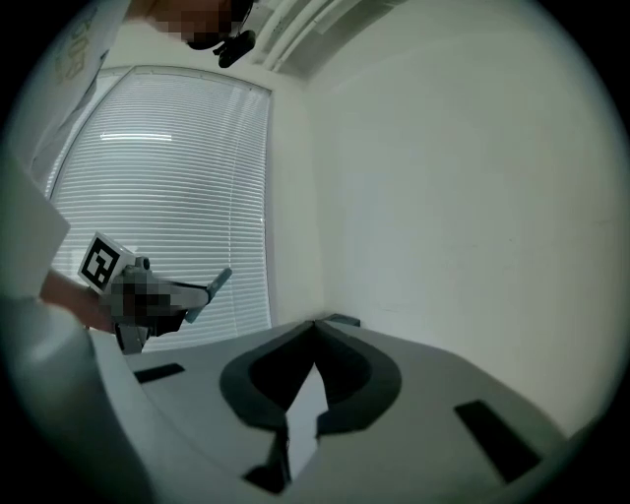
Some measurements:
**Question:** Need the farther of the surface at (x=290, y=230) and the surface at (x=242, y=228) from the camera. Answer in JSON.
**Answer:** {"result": "surface at (x=290, y=230)"}

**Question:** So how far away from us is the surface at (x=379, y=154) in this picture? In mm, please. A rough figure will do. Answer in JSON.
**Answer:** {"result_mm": 516}

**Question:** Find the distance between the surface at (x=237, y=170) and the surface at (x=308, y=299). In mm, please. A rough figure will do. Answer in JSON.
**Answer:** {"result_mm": 740}

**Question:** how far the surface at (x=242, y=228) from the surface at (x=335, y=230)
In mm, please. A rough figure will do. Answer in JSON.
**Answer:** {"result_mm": 434}

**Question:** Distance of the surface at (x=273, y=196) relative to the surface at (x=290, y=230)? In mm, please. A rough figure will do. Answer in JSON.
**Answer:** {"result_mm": 197}

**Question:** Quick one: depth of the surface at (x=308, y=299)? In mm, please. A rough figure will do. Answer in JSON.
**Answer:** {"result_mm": 743}

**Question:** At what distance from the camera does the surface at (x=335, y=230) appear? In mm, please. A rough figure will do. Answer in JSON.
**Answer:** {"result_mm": 724}

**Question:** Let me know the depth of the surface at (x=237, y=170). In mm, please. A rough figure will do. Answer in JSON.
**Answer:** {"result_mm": 630}

